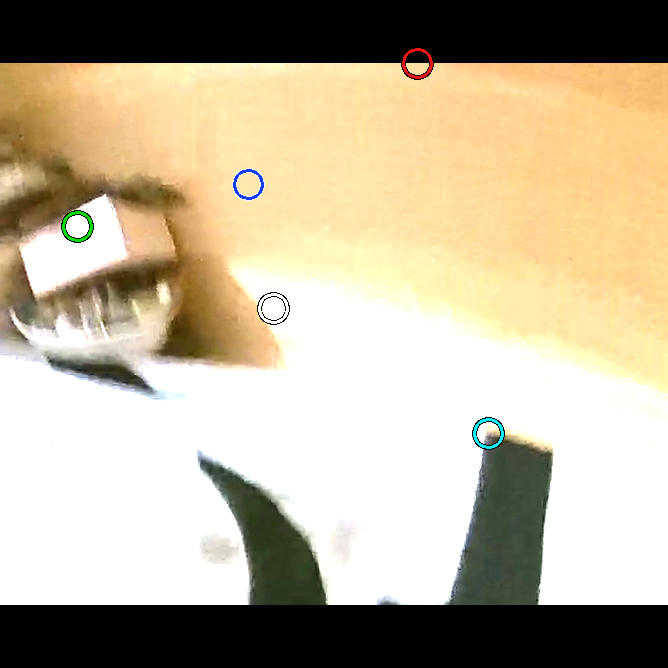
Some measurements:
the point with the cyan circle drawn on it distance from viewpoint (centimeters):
34
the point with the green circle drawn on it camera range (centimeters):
33
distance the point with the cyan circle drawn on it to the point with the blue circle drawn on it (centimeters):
21
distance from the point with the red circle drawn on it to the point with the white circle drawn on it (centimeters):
19
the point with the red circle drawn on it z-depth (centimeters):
32
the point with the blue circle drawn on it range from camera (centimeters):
37
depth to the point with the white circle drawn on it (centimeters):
40
